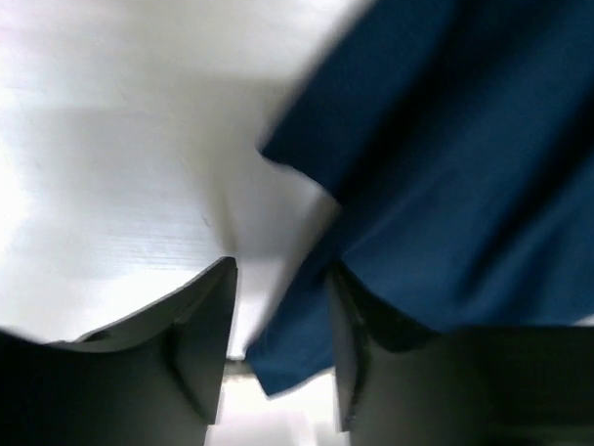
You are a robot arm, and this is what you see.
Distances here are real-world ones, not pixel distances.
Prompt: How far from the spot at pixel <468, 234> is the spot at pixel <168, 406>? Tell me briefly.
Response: Approximately 4.9 inches.

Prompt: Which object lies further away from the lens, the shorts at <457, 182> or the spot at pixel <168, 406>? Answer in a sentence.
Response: The shorts at <457, 182> sit farther back.

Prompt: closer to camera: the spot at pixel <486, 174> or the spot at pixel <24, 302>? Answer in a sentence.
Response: The spot at pixel <486, 174> is the nearer one.

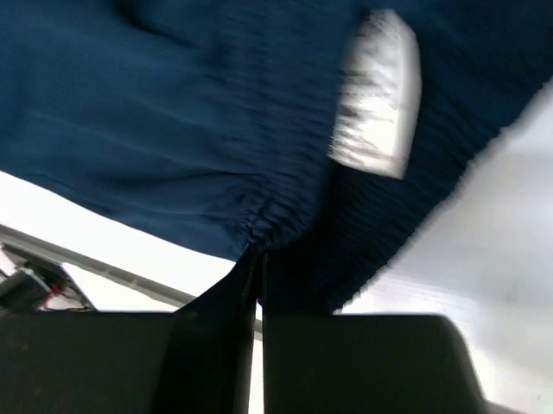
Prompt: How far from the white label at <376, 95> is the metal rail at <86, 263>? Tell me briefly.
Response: Approximately 16.3 inches.

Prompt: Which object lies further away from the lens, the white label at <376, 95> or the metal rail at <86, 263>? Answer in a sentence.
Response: The metal rail sits farther back.

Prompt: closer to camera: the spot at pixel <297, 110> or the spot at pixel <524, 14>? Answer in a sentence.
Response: The spot at pixel <524, 14> is the nearer one.

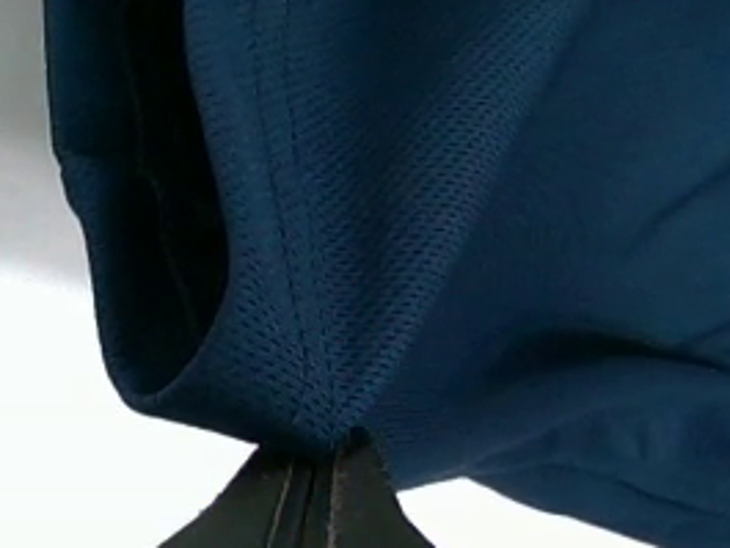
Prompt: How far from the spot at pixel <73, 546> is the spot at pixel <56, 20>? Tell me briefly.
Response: Approximately 6.3 inches.

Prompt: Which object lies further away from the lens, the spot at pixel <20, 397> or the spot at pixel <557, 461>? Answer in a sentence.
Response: The spot at pixel <557, 461> sits farther back.

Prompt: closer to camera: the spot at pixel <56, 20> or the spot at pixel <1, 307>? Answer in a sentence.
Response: The spot at pixel <56, 20> is the nearer one.

